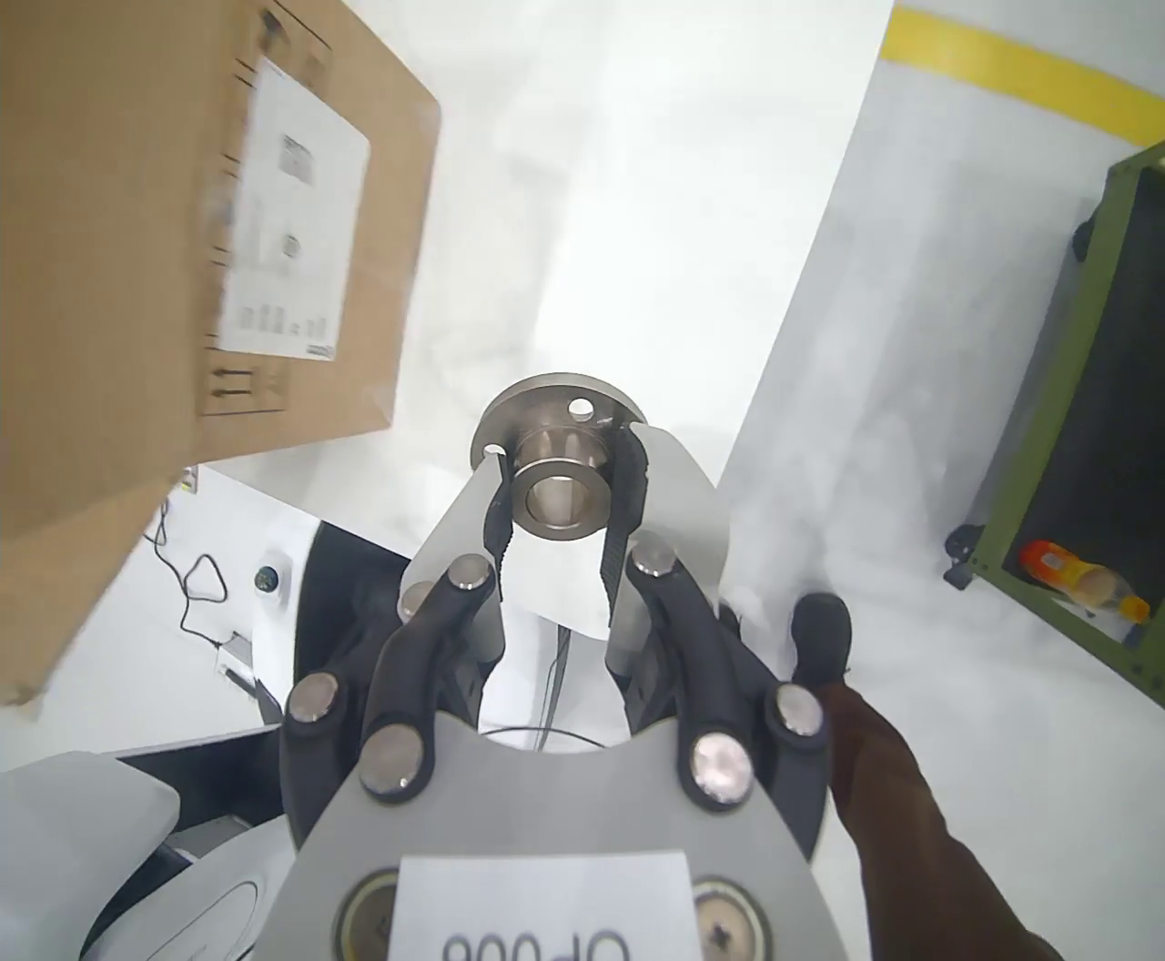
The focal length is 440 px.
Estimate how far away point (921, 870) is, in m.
0.41
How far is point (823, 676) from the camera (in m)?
0.85
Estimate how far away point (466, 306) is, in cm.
31.7
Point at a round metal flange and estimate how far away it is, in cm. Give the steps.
Location: (556, 425)
Edges: (522, 526), (579, 375)
Size in the image = sqrt((579 - 522)^2 + (526 - 375)^2) = 161 px
True size: about 4.9 cm
Distance = focal length * true size / size in the image = 440 * 4.9 / 161 = 13.4 cm
